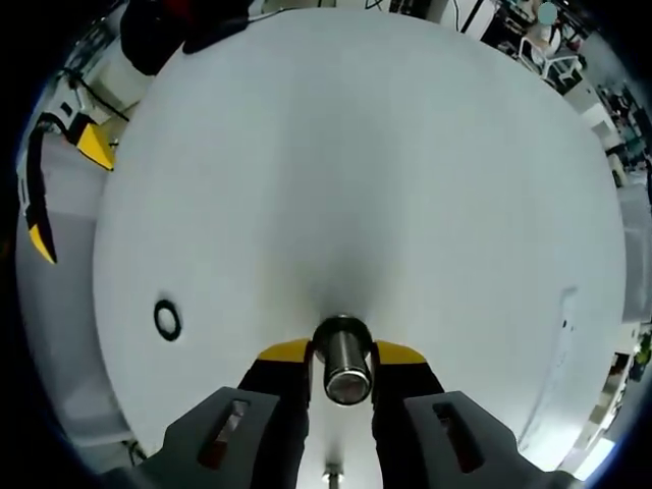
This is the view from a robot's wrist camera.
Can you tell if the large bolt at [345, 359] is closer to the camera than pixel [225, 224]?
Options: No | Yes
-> Yes
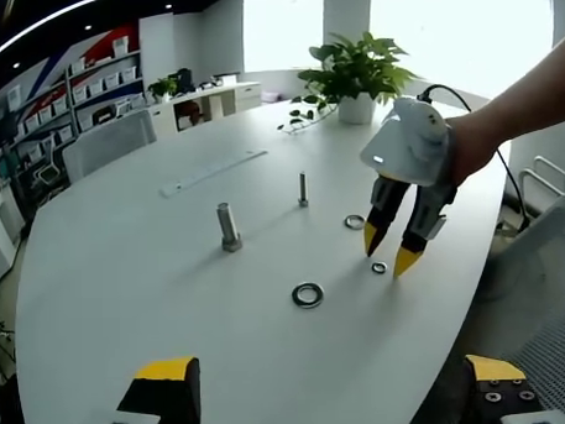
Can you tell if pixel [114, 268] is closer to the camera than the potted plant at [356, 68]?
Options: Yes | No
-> Yes
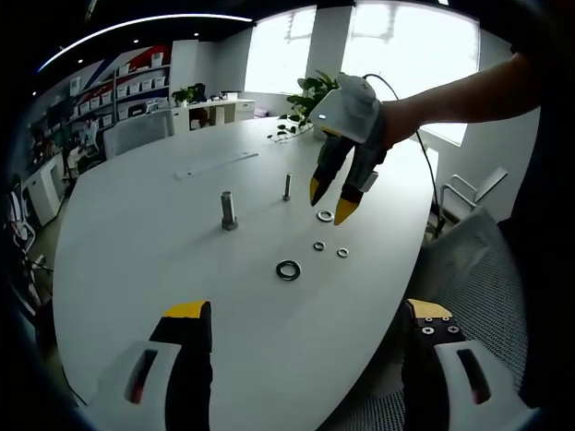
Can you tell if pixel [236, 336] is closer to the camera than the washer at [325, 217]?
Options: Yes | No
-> Yes
